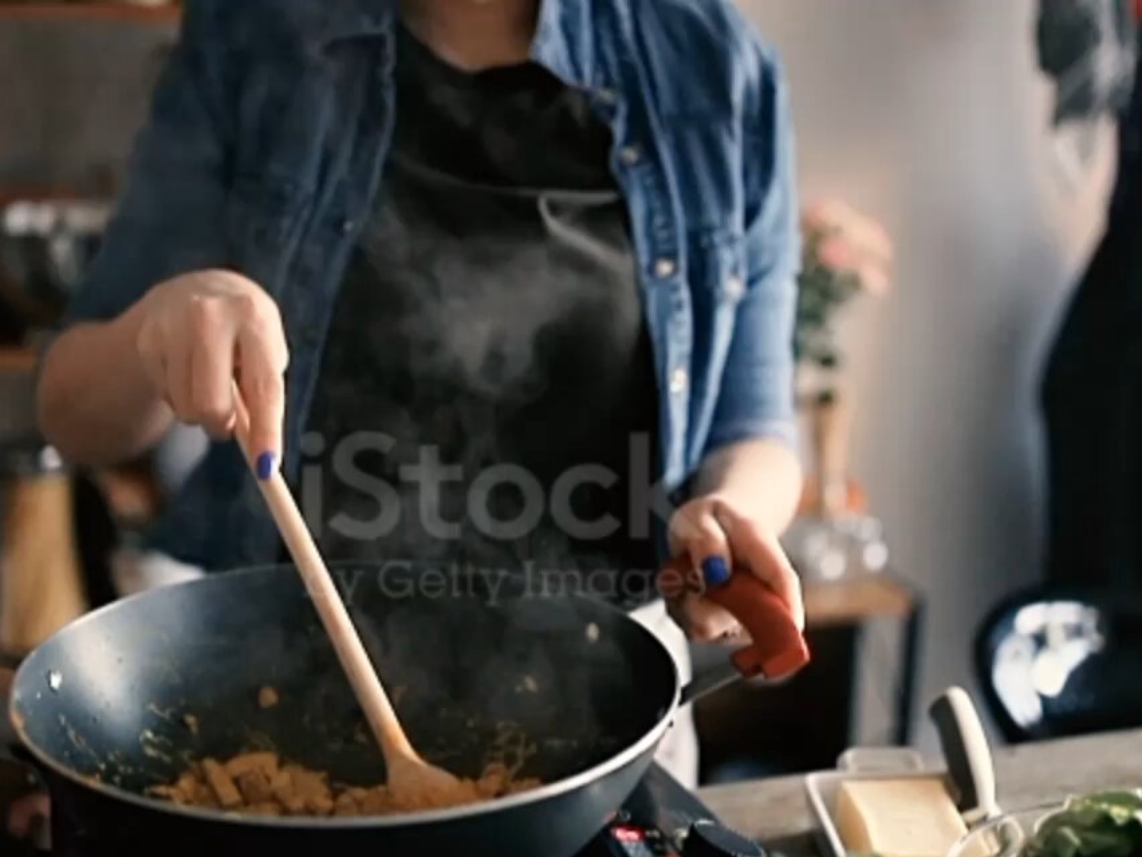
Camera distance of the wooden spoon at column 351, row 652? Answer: 1.29 m
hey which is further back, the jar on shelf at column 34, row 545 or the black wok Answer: The jar on shelf
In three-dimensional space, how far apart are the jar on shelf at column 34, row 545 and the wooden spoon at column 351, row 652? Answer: 1.06 m
